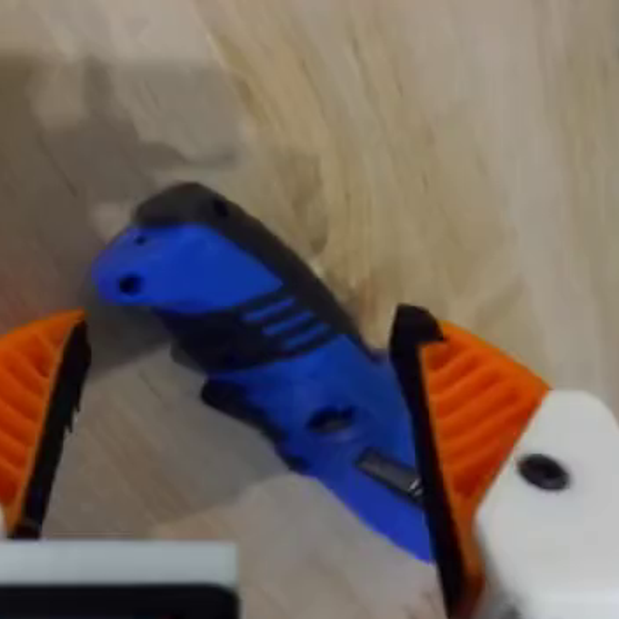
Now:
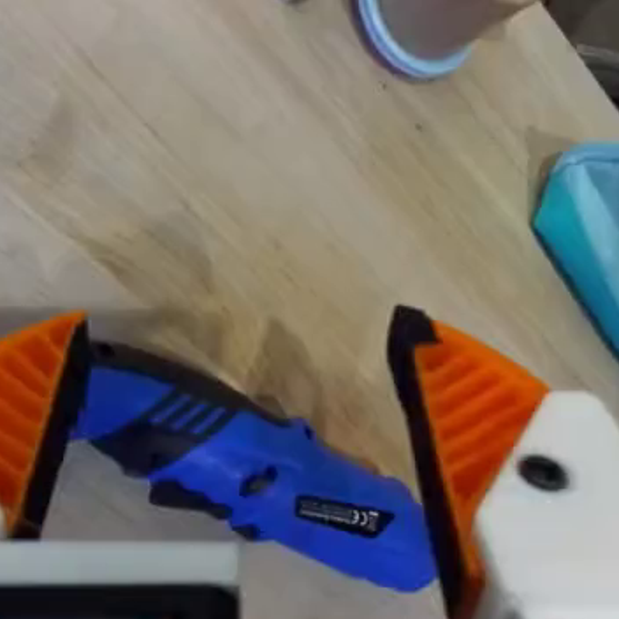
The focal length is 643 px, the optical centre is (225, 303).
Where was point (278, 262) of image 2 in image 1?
[422, 158]
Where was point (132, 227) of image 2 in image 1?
[286, 49]
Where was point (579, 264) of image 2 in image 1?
out of view
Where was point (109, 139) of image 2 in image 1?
out of view
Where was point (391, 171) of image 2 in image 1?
[572, 94]
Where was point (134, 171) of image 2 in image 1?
out of view
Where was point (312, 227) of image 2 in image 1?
[471, 129]
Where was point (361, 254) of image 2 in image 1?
[505, 180]
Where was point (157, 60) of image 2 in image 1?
out of view
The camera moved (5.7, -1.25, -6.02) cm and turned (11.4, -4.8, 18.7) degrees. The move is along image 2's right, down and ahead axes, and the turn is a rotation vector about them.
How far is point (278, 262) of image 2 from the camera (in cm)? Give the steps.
Same point in image 1: (422, 158)
Lens distortion: small
Corrected for the turn = (422, 158) rotated by (-11.4, 4.8, -18.7) degrees = (437, 221)
Parallax in x = 437 − 278 = 159 px
Pixels from centre = 437 − 225 = 212 px
Depth = (focal length × move right − pixels from centre × move ahead) ÷ parallax = (643 × 5.7 − 212 × (-6.02)) ÷ 159 = (3665.1 − (-1276.24)) ÷ 159 = 4941.34 ÷ 159 = 31.1 cm
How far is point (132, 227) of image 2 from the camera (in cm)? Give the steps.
Same point in image 1: (286, 49)
Lens distortion: small
Corrected for the turn = (286, 49) rotated by (-11.4, 4.8, -18.7) degrees = (274, 171)
Parallax in x = 274 − 132 = 142 px
Pixels from centre = 274 − 225 = 49 px
Depth = (focal length × move right − pixels from centre × move ahead) ÷ parallax = (643 × 5.7 − 49 × (-6.02)) ÷ 142 = (3665.1 − (-294.98)) ÷ 142 = 3960.08 ÷ 142 = 27.9 cm
